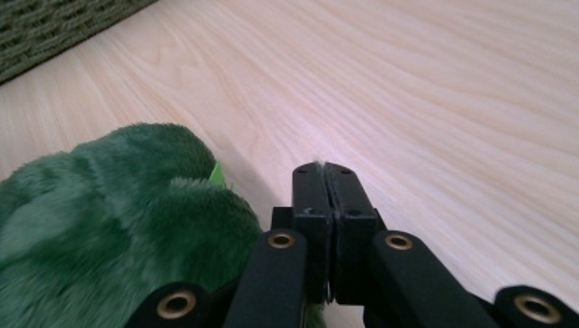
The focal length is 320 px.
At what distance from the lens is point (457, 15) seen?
22.9cm

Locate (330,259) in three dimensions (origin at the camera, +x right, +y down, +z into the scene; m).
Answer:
(0.010, 0.023, 0.078)

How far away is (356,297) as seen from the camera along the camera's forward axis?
77 millimetres

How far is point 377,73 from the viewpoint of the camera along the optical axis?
211 millimetres

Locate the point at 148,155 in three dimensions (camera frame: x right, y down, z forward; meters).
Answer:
(-0.060, -0.003, 0.136)

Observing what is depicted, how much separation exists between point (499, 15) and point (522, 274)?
0.589 ft

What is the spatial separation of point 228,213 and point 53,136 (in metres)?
0.203

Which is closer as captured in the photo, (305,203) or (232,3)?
(305,203)

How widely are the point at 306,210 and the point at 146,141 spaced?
0.095 metres

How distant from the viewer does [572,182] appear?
152mm

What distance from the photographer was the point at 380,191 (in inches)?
6.52

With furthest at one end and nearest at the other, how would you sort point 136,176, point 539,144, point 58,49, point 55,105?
1. point 58,49
2. point 55,105
3. point 539,144
4. point 136,176

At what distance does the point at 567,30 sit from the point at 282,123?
0.191 metres

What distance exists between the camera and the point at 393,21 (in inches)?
9.31

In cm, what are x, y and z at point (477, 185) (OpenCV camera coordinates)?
(9.4, 1.1, 15.9)

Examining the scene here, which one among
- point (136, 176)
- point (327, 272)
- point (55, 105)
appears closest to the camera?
point (327, 272)

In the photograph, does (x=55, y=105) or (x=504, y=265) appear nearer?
(x=504, y=265)

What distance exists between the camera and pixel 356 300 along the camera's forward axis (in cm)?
7.7

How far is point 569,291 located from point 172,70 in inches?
10.56

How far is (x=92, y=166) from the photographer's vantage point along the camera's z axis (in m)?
0.132

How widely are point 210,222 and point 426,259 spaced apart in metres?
0.073

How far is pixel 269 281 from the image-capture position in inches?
2.26

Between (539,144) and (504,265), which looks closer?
(504,265)
